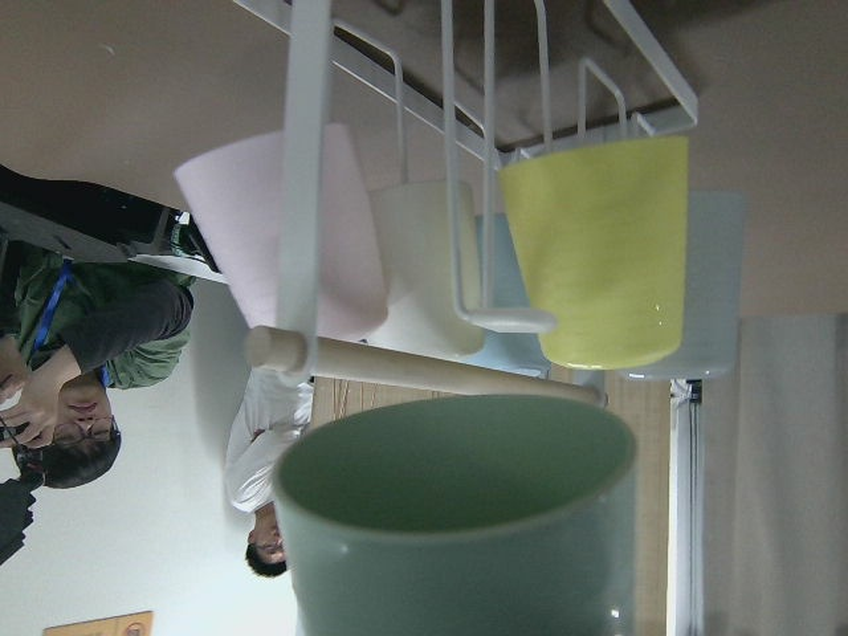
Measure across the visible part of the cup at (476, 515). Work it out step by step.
Real span: about 7.1 cm
Opposite edges: (277, 515), (632, 515)
Span in the image = 632 - 277 = 355 px
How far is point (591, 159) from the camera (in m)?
0.22
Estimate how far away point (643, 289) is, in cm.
23.0
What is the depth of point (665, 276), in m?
0.23
